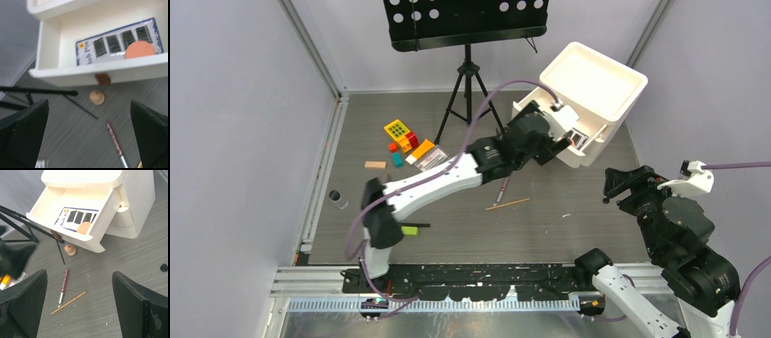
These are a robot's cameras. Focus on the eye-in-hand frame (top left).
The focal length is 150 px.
Q: Tell the distance of the fingers tips to the pink round compact seen at 140,50. (Unit: centimetres)
A: 17.2 cm
Q: Lateral shift needed to align the end effector with the white box seen at 48,55 in centimetres?
A: left: 8.5 cm
Q: The red pencil seen at 115,138: still ahead of the fingertips after they advance 3 cm in the direction they face?
A: yes
Q: does the gripper need to shift left to line up with the red pencil seen at 115,138
A: no
Q: What is the distance between the camera and the white box seen at 48,55 in centimetres?
A: 30.8 cm
Q: How far off are the gripper fingertips from the wooden knob seen at 97,97 in centimetres?
A: 26.0 cm
